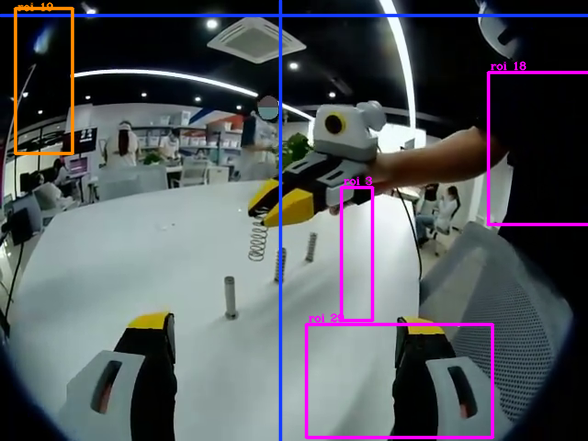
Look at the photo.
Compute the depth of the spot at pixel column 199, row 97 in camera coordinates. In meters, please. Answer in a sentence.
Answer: From where the picture was taken, the spot at pixel column 199, row 97 is about 3.70 metres away.
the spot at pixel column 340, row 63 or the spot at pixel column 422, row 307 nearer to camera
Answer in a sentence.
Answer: Of the spot at pixel column 340, row 63 and the spot at pixel column 422, row 307, nearest the camera position is the spot at pixel column 422, row 307.
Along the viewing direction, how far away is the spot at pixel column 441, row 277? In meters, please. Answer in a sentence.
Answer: Looking through the camera, the spot at pixel column 441, row 277 is about 0.29 metres away.
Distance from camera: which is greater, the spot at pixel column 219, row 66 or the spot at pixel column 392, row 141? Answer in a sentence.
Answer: Depth comparison of the spot at pixel column 219, row 66 and the spot at pixel column 392, row 141: the farther is the spot at pixel column 392, row 141.
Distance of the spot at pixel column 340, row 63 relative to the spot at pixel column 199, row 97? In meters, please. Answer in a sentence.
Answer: As the crow flies, the spot at pixel column 199, row 97 to the spot at pixel column 340, row 63 is 3.41 metres.
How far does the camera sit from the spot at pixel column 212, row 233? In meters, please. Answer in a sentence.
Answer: The z-distance from the camera to the spot at pixel column 212, row 233 is 0.45 metres.
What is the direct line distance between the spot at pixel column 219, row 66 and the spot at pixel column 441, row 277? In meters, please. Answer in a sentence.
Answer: The spot at pixel column 219, row 66 and the spot at pixel column 441, row 277 are 4.61 metres apart.
